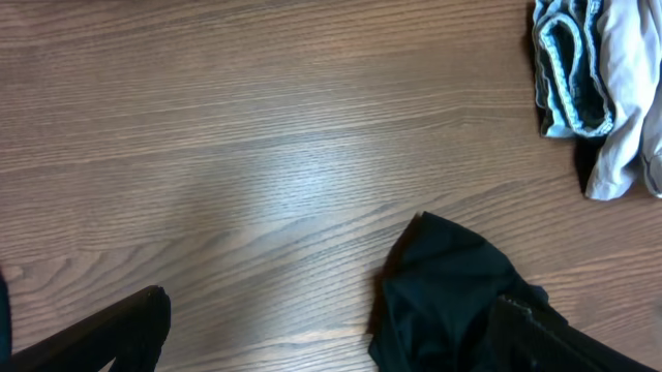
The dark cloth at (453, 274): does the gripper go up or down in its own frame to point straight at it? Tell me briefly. Go down.
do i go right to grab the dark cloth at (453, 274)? Yes.
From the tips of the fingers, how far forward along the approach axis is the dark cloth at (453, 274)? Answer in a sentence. Moving straight along its axis, the tool tip reaches the level of the dark cloth at (453, 274) after 18.0 cm.
